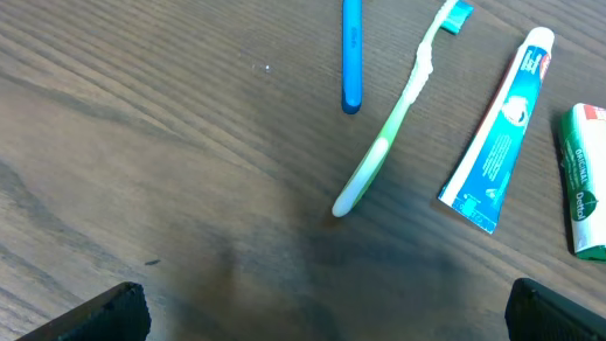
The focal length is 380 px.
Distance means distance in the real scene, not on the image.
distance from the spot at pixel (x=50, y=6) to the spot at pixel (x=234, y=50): 11 cm.
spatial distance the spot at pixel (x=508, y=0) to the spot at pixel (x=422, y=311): 24 cm.
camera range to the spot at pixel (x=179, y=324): 16 cm.
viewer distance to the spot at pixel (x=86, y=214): 18 cm.
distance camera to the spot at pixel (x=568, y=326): 7 cm.
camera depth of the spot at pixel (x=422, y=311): 17 cm.
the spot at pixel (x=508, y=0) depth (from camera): 28 cm.
